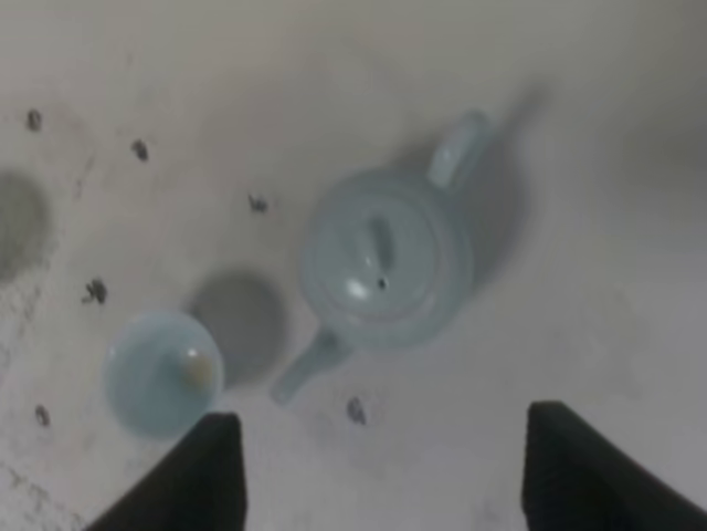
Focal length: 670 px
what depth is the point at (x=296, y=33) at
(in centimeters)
It's about 32.5 cm away.
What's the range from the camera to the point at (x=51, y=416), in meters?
0.347 m.
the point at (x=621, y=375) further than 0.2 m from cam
Yes.
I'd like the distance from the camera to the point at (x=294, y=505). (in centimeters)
Somewhere near 31.8 cm.
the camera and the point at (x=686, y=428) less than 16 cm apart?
No.
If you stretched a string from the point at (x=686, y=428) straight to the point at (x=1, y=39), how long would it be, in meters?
~0.383 m
